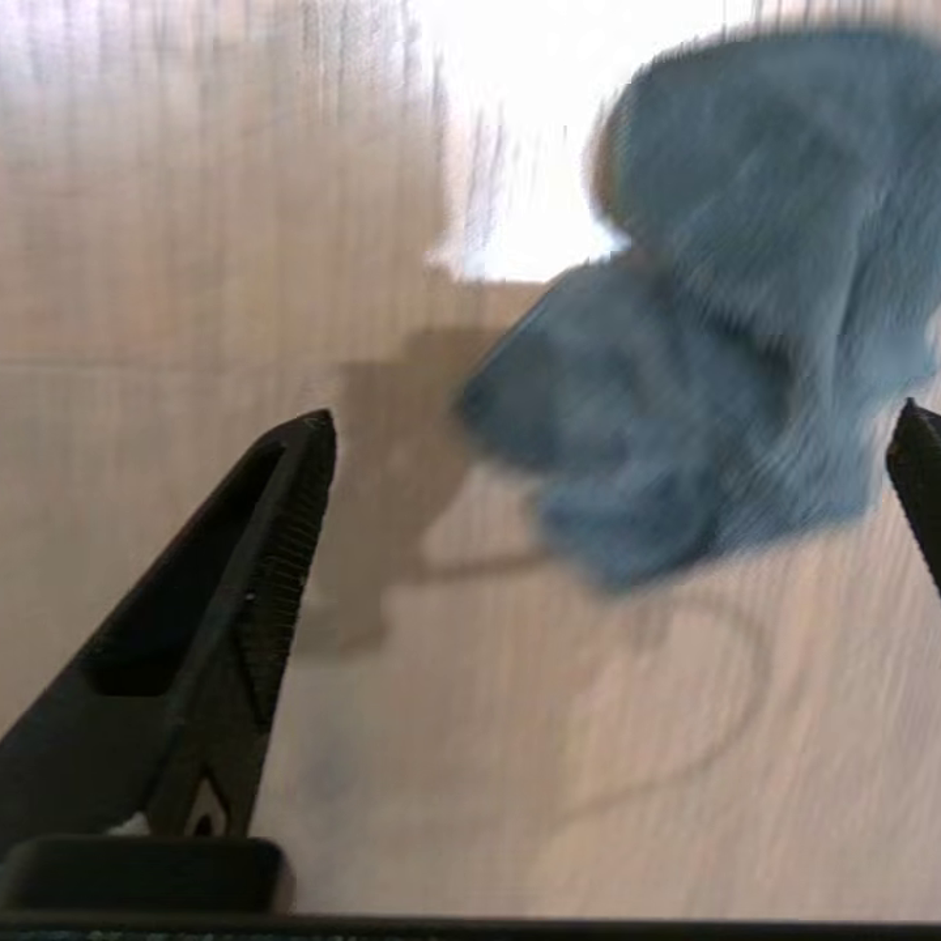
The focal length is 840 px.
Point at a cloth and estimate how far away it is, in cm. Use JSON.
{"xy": [757, 260], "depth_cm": 22.4}
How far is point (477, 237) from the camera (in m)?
0.262
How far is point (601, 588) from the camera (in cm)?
29.9
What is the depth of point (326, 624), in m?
0.294
